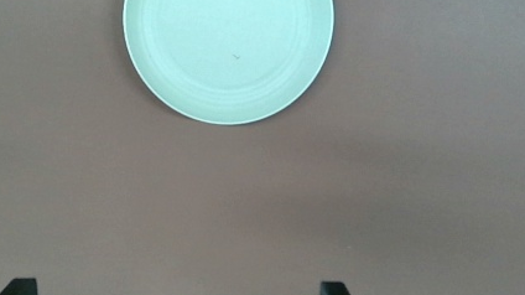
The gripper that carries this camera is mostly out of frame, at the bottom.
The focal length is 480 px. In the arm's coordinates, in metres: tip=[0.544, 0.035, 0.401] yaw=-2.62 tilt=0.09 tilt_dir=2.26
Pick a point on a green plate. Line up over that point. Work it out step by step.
Green plate: at (229, 0)
Going straight down, the gripper lands at: (196, 99)
Error right in the picture: about 0.038 m
Error up in the picture: about 0.110 m
Picture right, in the arm's axes = (cos(yaw), sin(yaw)) = (cos(-2.62), sin(-2.62)) = (-0.867, -0.498)
Picture up, in the arm's axes = (-sin(yaw), cos(yaw)) = (0.498, -0.867)
Move = error right * picture right + error up * picture up = 0.038 * (-0.867, -0.498) + 0.110 * (0.498, -0.867) = (0.022, -0.114) m
Target = tip + move = (0.544, 0.035) + (0.022, -0.114) = (0.566, -0.079) m
Distance to move = sqrt(0.022^2 + (-0.114)^2) = 0.116 m
Already lined up (within 0.02 m)? 0.116 >= 0.02, so no
